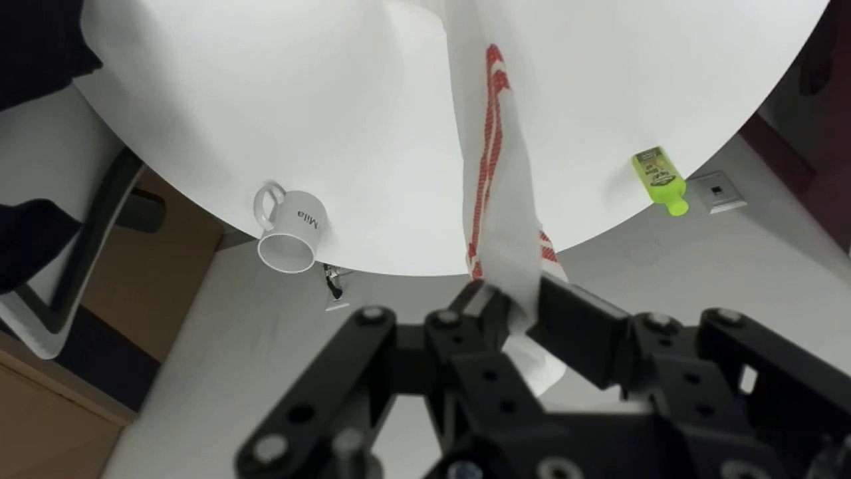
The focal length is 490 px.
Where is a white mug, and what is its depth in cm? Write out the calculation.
Position in the image: (294, 221)
Edge pixels: (273, 268), (295, 191)
Size in pixels = √((295 − 273)² + (268 − 191)²) = 80 px
Real size ≈ 12.0 cm
Distance = focal length × real size / size in pixels = 490 × 12.0 / 80 = 73.5 cm
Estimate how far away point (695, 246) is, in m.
0.961
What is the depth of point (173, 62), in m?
0.607
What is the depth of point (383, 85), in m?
0.622
